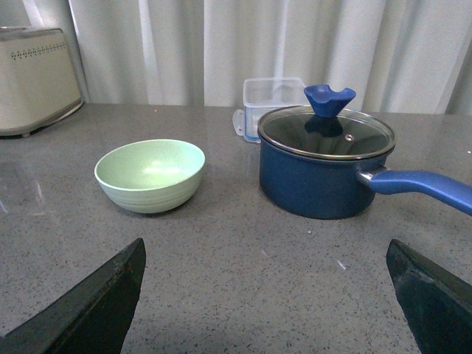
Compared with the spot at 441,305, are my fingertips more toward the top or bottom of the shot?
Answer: top
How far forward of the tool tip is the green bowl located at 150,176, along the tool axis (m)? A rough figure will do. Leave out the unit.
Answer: 0.29
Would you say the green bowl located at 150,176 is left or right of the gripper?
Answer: left
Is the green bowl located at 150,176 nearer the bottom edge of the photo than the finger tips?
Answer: no
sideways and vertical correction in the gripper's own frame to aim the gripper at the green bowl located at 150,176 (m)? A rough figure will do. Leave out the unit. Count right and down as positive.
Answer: -0.13, 0.13
